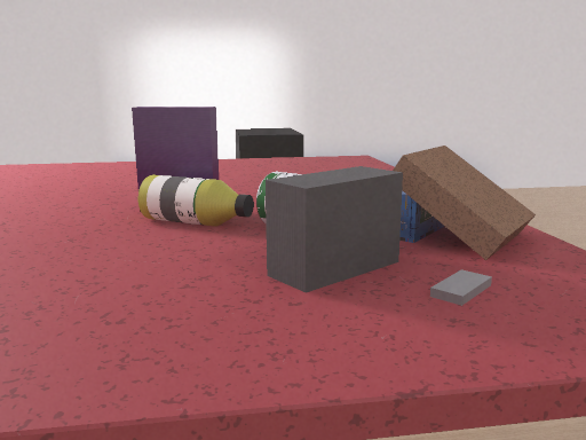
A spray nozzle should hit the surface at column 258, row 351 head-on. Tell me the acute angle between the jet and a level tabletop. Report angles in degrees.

90

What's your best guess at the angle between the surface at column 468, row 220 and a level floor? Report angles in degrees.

90

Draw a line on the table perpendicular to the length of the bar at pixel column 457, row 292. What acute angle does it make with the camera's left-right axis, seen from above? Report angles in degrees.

42

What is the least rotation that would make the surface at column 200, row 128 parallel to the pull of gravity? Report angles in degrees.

0

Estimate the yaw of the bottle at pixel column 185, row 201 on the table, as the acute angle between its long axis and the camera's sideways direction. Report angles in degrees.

24

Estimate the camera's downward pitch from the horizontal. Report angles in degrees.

14

